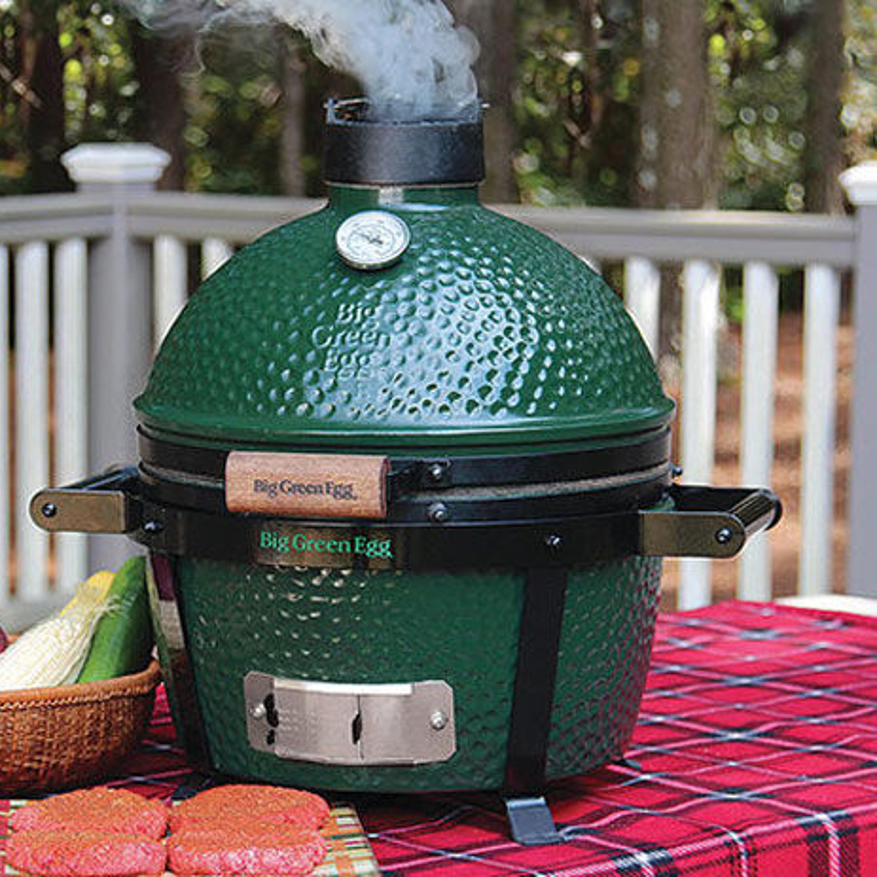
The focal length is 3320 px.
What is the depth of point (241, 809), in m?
2.178
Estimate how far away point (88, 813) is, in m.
2.165
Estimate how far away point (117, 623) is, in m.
2.371
